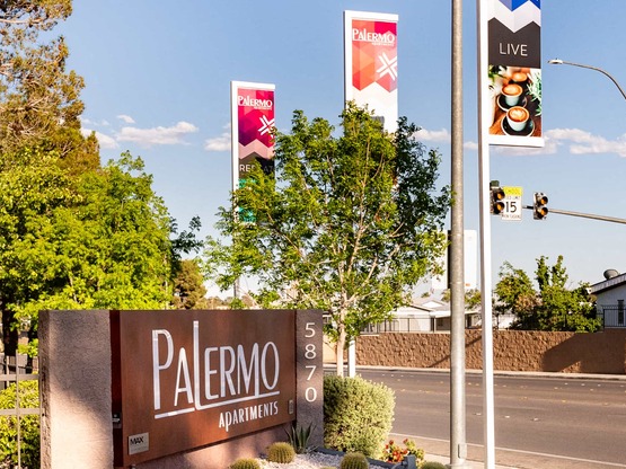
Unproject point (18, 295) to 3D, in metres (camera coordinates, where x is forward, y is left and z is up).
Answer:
(24.93, 8.20, -1.71)

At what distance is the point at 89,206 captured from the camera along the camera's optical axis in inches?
874

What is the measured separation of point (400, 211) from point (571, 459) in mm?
5295

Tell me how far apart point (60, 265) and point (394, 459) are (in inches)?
453

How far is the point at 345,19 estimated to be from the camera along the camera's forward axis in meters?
17.3

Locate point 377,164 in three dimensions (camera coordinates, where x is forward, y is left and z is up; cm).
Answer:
(1637, -117, 129)

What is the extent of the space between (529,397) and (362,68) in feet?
47.0

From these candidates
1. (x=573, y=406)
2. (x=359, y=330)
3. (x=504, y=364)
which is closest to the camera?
(x=359, y=330)

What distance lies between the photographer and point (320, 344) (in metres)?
12.3

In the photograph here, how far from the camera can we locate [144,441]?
902 cm

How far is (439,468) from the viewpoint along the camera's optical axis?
10651mm

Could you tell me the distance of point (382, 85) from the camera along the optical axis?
17525mm

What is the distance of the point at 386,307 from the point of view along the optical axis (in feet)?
52.7

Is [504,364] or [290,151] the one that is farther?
[504,364]

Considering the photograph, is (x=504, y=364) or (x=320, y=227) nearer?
(x=320, y=227)

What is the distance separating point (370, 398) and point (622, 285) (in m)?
35.5

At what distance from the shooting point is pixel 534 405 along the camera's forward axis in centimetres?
2514

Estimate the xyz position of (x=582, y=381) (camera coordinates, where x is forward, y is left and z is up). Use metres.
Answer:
(35.17, -10.54, -5.76)

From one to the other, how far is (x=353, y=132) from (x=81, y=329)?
904cm

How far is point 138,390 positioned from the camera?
8.96 meters

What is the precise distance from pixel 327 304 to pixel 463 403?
4.91 meters

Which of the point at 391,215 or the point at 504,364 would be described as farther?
the point at 504,364

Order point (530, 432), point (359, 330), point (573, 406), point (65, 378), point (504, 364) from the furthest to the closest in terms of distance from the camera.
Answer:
1. point (504, 364)
2. point (573, 406)
3. point (530, 432)
4. point (359, 330)
5. point (65, 378)
